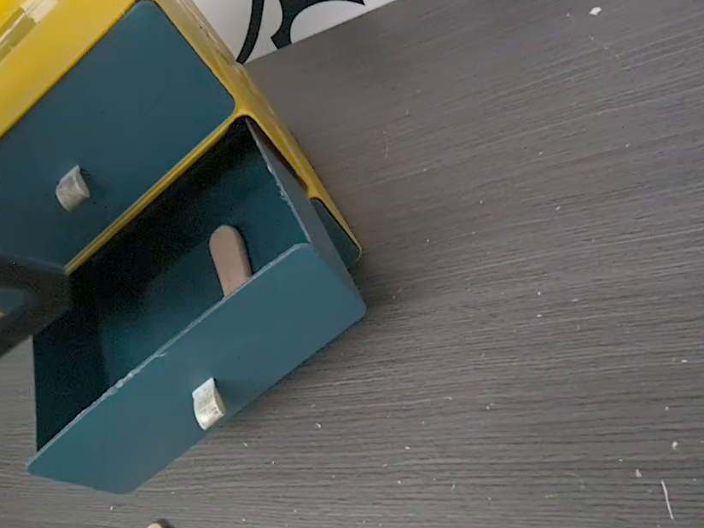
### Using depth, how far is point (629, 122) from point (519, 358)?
From point (629, 122) to point (519, 358) it is 16.6 centimetres.

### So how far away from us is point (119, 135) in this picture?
In camera coordinates, point (119, 135) has a depth of 29.9 centimetres.

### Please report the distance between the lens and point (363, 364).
The range from the camera to point (363, 364) is 38.9 centimetres.

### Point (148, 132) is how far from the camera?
Along the camera's viewing axis, point (148, 132) is 30.4 centimetres out.

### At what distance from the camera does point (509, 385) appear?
The depth of point (509, 385) is 32.9 centimetres.

